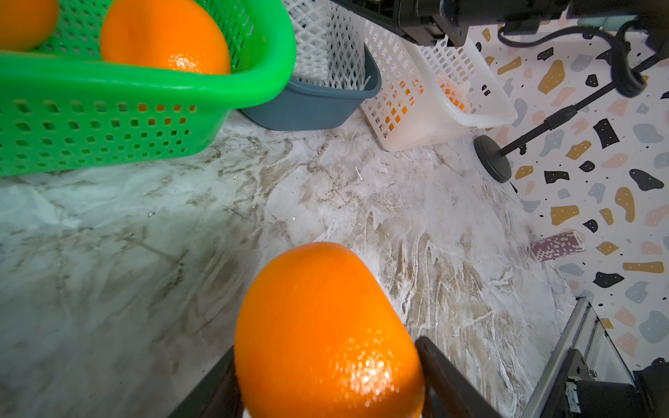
### In this wrist-cam shot, is the blue bin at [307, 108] right of the fingers? Yes or no?
no

### In this wrist-cam shot, is the green basket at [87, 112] right of the fingers? Yes or no?
no

### Would the jaws have to travel up or down in the wrist-cam image to be aimed directly at the blue bin?
up

### Give me the fingertip distance to the orange at [326, 354]. (Unit: cm)
3

